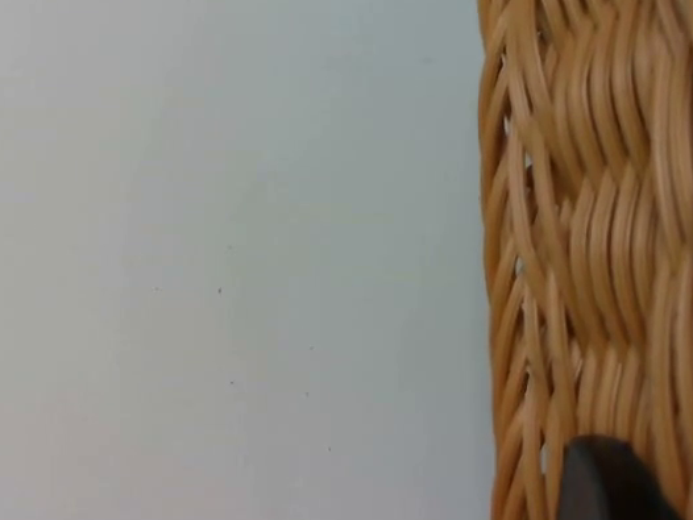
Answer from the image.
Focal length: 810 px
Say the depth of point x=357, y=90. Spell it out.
thirty-two centimetres
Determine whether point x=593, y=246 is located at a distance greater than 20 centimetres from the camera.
nope
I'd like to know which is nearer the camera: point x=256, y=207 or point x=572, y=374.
point x=572, y=374
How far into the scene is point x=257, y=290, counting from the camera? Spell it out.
twenty-nine centimetres
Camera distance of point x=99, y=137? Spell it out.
twenty-seven centimetres
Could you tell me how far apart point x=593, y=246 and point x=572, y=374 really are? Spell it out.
two centimetres
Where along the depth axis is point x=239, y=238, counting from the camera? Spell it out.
twenty-nine centimetres
